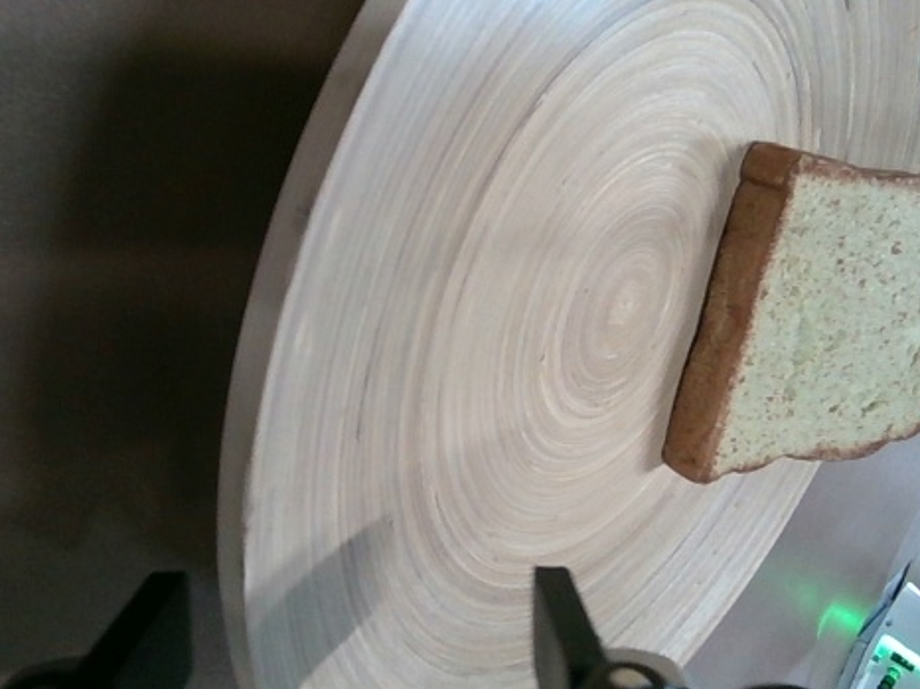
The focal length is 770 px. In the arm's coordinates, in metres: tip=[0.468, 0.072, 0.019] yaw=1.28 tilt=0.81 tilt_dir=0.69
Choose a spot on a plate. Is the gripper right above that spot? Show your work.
Plate: pixel (502, 320)
Where the gripper would land: (362, 599)
Gap right in the image ≈ 0.057 m
Gap up in the image ≈ 0.041 m
Image right, in the arm's axes = (cos(yaw), sin(yaw)) = (cos(1.28), sin(1.28)) = (0.287, 0.958)
Image up, in the arm's axes = (-sin(yaw), cos(yaw)) = (-0.958, 0.287)
Move = gap right * image right + gap up * image up = 0.057 * (0.287, 0.958) + 0.041 * (-0.958, 0.287) = (-0.023, 0.066) m
New position = tip + move = (0.468, 0.072) + (-0.023, 0.066) = (0.445, 0.138) m
Distance to move = sqrt((-0.023)^2 + 0.066^2) = 0.070 m
Lined up (within 0.02 m)? 0.070 >= 0.02, so no
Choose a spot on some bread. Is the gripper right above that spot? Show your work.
Bread: pixel (851, 332)
Where the gripper would land: (362, 599)
Gap right in the image ≈ 0.205 m
Gap up in the image ≈ -0.006 m, after correcting for the viewing angle (in raw pixels, the point is above the landing spot)
Image right, in the arm's axes = (cos(yaw), sin(yaw)) = (cos(1.28), sin(1.28)) = (0.287, 0.958)
Image up, in the arm's axes = (-sin(yaw), cos(yaw)) = (-0.958, 0.287)
Move = gap right * image right + gap up * image up = 0.205 * (0.287, 0.958) + (-0.006) * (-0.958, 0.287) = (0.065, 0.195) m
New position = tip + move = (0.468, 0.072) + (0.065, 0.195) = (0.533, 0.267) m
Distance to move = sqrt(0.065^2 + 0.195^2) = 0.206 m
Lined up (within 0.02 m)? 0.206 >= 0.02, so no
